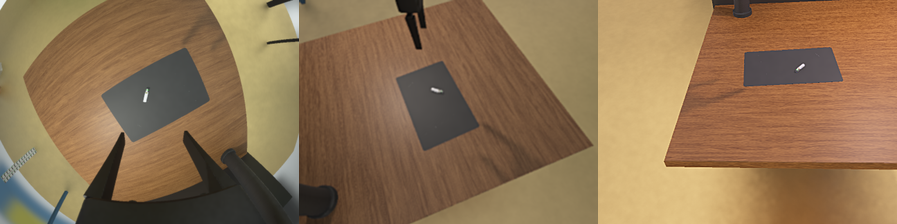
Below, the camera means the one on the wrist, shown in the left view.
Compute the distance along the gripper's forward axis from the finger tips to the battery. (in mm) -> 252
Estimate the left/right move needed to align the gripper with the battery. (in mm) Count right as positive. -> -8
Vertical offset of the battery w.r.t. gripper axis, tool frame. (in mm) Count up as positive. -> 11
